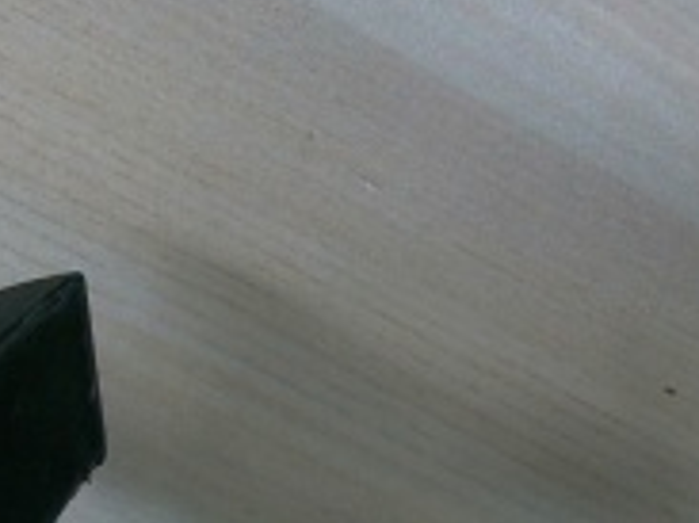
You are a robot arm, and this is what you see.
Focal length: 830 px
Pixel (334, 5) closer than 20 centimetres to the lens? Yes.
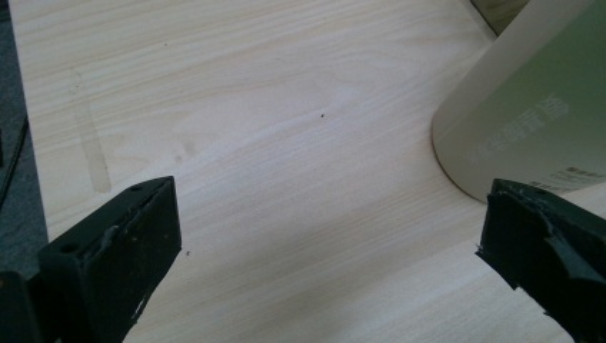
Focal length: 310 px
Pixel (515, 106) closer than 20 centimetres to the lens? Yes.
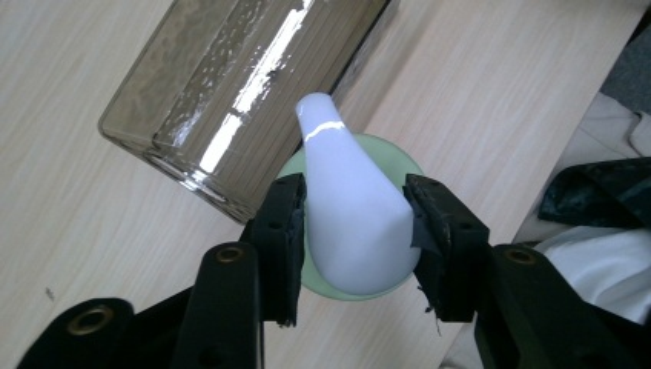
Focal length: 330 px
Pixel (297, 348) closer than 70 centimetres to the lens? Yes.
